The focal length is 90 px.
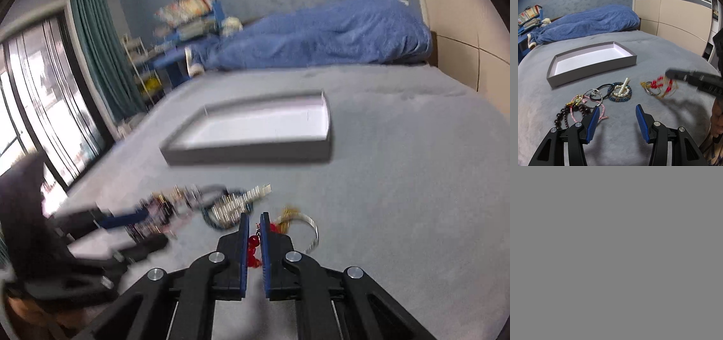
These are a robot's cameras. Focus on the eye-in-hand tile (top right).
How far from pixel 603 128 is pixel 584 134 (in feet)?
0.269

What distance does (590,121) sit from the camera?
3.13 inches

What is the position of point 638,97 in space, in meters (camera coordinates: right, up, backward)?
(0.042, -0.033, -0.195)

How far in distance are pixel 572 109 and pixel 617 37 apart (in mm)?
639

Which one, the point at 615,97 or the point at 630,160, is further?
the point at 615,97

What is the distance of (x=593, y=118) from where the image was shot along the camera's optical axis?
3.43 inches

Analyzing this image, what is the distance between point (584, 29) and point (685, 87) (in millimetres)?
1006

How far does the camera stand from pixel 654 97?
194 mm

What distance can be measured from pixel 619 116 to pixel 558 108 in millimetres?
138

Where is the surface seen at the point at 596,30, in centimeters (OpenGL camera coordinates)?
(-26.1, 58.6, -82.8)

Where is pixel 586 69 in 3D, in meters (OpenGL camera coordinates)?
(-0.091, 0.037, -0.223)

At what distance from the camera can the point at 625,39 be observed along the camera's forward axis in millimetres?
604

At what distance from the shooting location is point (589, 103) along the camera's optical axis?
0.177 meters

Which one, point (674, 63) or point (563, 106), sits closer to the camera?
point (563, 106)

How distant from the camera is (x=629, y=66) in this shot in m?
0.293

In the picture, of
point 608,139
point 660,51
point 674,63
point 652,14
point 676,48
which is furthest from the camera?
point 652,14

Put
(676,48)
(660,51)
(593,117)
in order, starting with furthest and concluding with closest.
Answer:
1. (676,48)
2. (660,51)
3. (593,117)

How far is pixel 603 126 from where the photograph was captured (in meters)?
0.139

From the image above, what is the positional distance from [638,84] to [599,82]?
10.3 cm

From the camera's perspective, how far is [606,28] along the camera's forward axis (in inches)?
33.48

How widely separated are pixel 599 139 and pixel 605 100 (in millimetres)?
85

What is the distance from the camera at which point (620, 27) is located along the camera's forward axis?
2.814 ft

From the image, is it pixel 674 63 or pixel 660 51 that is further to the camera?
pixel 660 51
